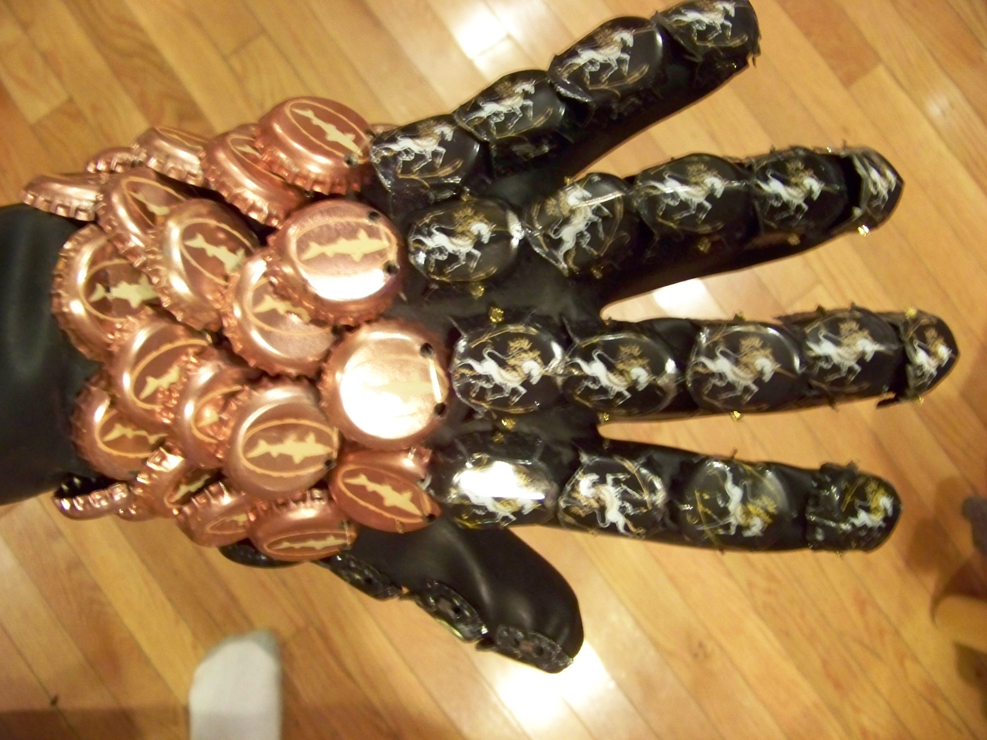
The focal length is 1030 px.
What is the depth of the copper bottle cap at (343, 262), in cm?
23.1
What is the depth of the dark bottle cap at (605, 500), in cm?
24.9
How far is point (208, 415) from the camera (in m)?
0.249
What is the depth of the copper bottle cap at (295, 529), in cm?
25.6
